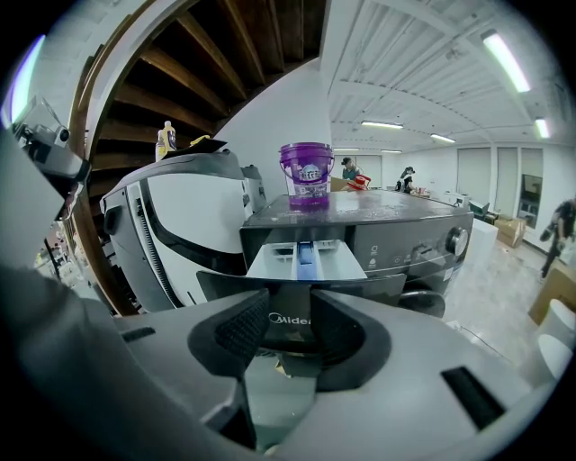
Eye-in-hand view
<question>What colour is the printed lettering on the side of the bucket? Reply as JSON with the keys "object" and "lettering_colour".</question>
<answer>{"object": "bucket", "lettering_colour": "white"}</answer>
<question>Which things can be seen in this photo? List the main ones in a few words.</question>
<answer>Washing machine, bucket, bottle, staircase, ceiling lights, cardboard boxes, people</answer>
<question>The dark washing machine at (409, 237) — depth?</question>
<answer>206 mm</answer>
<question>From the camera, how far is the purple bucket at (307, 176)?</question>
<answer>372 mm</answer>
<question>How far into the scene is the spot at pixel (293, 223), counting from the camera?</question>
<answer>235 mm</answer>
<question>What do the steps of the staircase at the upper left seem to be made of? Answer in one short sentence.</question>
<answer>They seem to be made of wood.</answer>
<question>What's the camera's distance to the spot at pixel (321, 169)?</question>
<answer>370 mm</answer>
